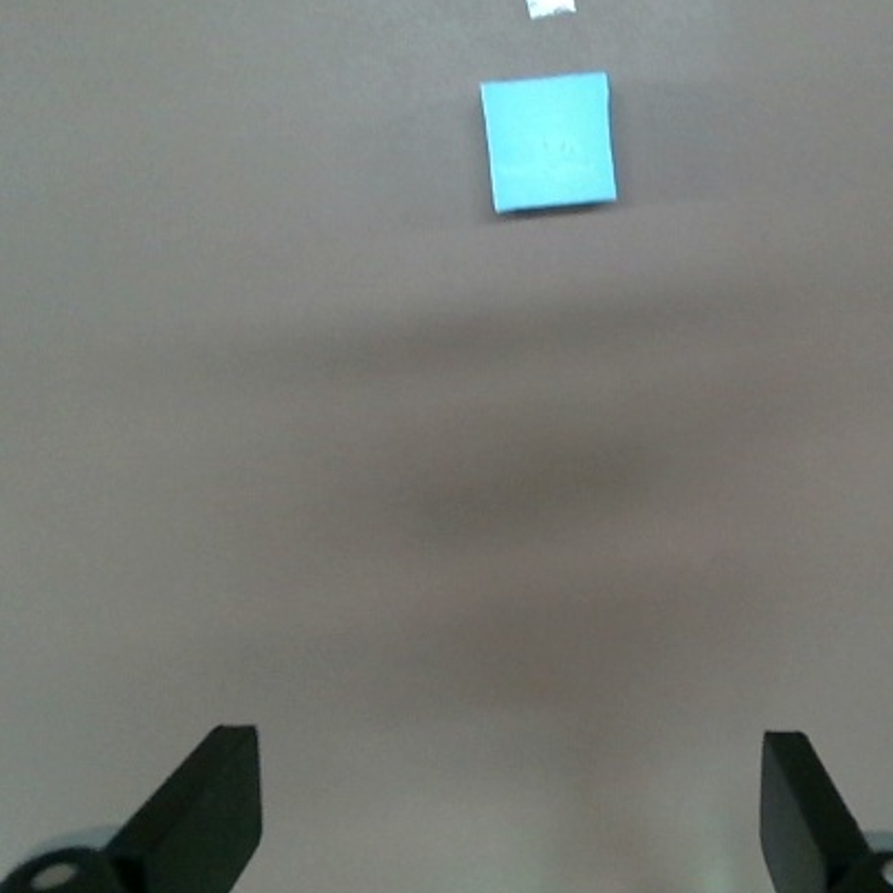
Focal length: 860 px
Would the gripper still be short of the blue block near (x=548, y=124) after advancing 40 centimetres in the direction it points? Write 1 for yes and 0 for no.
0
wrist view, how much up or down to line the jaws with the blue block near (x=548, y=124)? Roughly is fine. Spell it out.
Up: twenty centimetres
